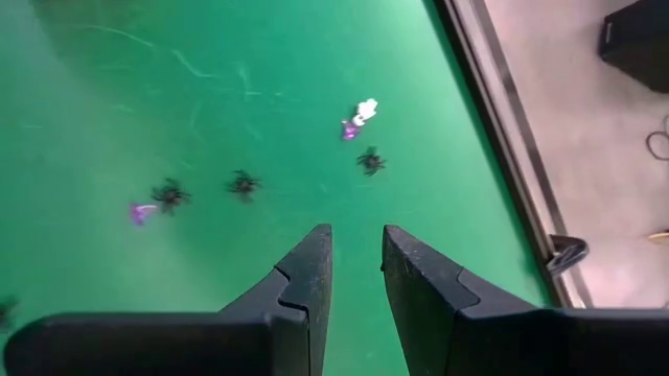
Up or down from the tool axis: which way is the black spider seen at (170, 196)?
Down.
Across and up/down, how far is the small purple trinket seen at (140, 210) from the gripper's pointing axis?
18.4 centimeters to the left, then 7.2 centimeters down.
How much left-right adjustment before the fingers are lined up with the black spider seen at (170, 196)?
16.1 centimeters to the left.
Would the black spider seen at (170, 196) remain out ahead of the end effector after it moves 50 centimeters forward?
No.
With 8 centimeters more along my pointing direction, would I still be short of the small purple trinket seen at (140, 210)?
Yes.
